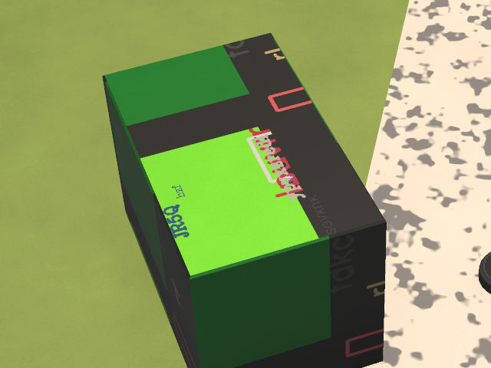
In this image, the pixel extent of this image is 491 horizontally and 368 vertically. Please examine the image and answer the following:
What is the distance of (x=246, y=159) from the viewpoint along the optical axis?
46.0cm

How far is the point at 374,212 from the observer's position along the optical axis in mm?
436

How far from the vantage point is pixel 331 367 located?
477 mm

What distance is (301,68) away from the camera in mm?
619

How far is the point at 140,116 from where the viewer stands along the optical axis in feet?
1.575

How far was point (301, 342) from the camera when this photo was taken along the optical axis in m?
0.461

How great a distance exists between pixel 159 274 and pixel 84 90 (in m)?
0.153

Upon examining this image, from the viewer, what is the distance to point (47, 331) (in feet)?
1.664

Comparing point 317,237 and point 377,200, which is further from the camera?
point 377,200

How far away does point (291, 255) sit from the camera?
429mm

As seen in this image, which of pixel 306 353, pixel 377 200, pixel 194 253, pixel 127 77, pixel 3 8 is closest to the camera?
pixel 194 253

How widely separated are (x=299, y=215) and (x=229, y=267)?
33mm

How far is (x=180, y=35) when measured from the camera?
644 millimetres

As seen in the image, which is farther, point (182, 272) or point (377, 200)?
point (377, 200)

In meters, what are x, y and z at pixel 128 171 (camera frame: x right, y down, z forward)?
(-0.046, -0.005, 0.502)

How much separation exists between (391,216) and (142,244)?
10.6 cm

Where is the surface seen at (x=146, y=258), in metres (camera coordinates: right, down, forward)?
(-0.041, 0.031, 0.524)

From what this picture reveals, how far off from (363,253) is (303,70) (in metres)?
0.194

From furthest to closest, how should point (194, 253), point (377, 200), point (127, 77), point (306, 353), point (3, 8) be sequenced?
1. point (3, 8)
2. point (377, 200)
3. point (127, 77)
4. point (306, 353)
5. point (194, 253)

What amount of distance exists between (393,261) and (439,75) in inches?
4.85

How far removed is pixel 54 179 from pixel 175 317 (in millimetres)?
119

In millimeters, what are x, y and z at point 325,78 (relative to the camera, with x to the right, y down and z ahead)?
(38, -50, 612)

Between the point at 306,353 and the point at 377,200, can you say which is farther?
the point at 377,200
